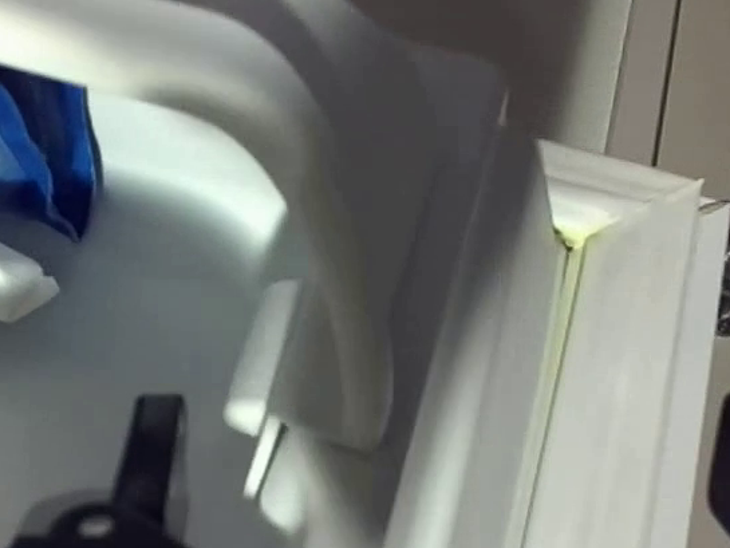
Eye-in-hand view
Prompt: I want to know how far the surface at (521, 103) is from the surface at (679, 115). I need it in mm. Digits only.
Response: 156

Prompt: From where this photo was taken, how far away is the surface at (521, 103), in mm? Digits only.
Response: 822

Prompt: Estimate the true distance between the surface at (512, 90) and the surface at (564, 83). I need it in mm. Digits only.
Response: 52

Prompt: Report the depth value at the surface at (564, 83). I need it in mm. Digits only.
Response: 847

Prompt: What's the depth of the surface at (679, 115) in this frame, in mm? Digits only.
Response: 884

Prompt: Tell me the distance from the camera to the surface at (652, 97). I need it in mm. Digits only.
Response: 878

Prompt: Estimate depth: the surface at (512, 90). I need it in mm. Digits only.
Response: 823

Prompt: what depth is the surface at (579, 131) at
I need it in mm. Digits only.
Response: 832

